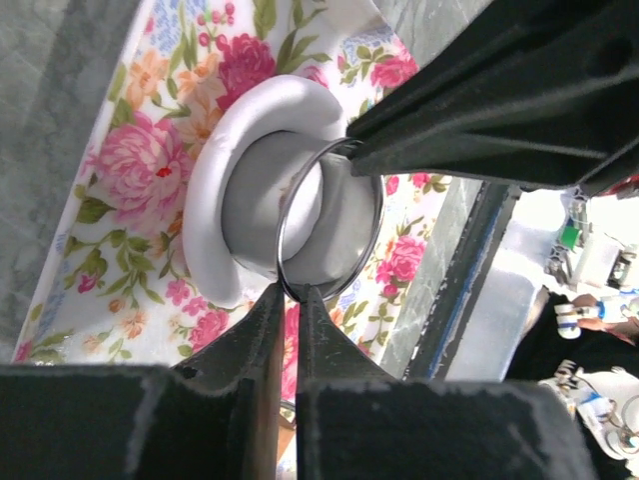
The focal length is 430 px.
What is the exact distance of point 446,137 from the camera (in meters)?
0.137

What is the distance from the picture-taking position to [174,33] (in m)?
0.123

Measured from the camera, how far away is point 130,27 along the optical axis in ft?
0.373

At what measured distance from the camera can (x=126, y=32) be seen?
4.45 inches

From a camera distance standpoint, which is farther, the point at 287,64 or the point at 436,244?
the point at 436,244

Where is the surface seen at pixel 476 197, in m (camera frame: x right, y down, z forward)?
(0.135, -0.036, 0.373)

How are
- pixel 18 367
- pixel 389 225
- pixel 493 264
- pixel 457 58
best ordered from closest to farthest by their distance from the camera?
pixel 18 367 < pixel 457 58 < pixel 389 225 < pixel 493 264

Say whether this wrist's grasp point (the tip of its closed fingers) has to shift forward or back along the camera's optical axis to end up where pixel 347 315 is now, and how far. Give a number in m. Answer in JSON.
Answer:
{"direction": "forward", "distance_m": 0.107}

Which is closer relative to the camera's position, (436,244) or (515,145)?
(515,145)

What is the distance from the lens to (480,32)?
4.65 inches

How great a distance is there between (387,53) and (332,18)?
44 mm

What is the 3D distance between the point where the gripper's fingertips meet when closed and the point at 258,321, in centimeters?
4.5

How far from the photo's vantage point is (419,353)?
1.267 feet

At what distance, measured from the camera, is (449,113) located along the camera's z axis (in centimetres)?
12.4

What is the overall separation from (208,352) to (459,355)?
45.3 centimetres

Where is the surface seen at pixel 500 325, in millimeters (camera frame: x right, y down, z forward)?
(268, 126, 639)

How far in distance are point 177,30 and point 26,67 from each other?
0.138ft

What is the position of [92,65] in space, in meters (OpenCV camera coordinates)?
(-0.058, -0.045, 0.109)

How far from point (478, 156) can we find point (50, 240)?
136mm

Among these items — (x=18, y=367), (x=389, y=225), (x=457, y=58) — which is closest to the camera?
(x=18, y=367)

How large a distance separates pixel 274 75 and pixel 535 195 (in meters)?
0.483

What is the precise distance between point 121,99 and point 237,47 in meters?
0.043

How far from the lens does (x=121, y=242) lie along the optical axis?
0.129 m

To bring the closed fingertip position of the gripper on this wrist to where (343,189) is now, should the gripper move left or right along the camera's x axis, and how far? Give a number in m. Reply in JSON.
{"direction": "right", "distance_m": 0.019}

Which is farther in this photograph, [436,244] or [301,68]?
[436,244]

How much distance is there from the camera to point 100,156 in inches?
4.63

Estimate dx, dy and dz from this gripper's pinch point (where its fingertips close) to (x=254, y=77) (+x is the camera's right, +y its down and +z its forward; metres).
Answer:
(-0.014, -0.075, 0.001)
